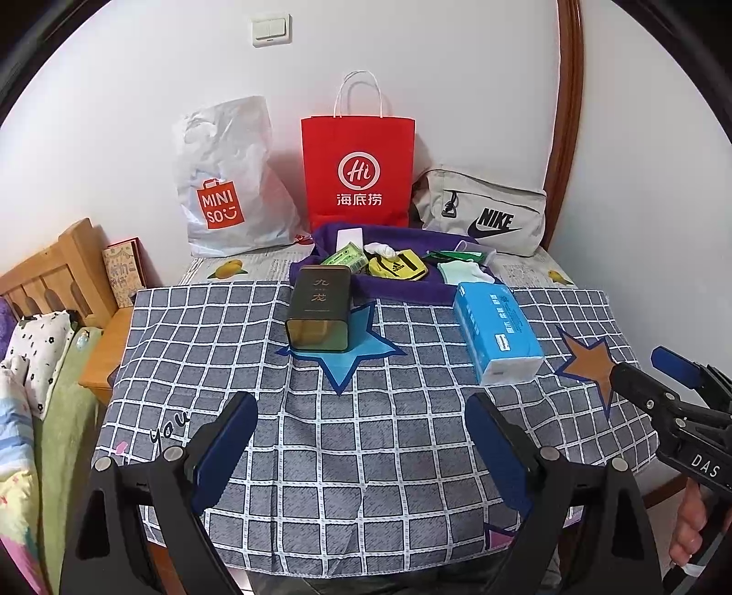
**From this vantage point, how far off is the checked cloth seen at (x=366, y=440) in centimetres?**
Roughly 28.7 centimeters

**The surface at (x=503, y=293) is how far from the camera in centimetres?**
Roughly 38.9 centimeters

**Depth to the surface at (x=556, y=307), please. (Unit: centimetres)**
Roughly 45.0 centimeters

**Based on this photo, what's the distance between the checked cloth seen at (x=366, y=440) and the surface at (x=174, y=431) in centimetres?**
Roughly 23.3 centimeters

**Quick check: how far is the surface at (x=556, y=307) from the surface at (x=503, y=293) in centimetres?**
Roughly 17.3 centimeters

**How far off is the surface at (x=174, y=431) from whoever took this picture in centimetres?**
Roughly 26.4 centimeters

**How far is the surface at (x=320, y=186) from me, looking through this camera in centimetres?**
Roughly 54.5 centimeters

